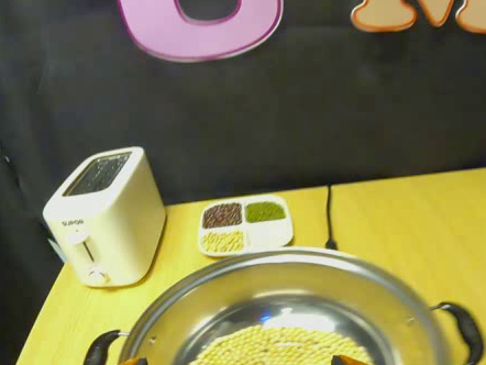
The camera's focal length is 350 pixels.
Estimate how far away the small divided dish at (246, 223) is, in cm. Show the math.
Actual span ≈ 15.2 cm
Edge pixels: (197, 232), (290, 219)
Apparent span = √((290 - 197)² + (232 - 219)²) = 94 px
Distance = focal length · actual span / apparent span = 350 · 15.2 / 94 = 56.6 cm
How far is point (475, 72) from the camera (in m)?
0.471
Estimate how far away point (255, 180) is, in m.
0.674
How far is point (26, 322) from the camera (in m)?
0.661
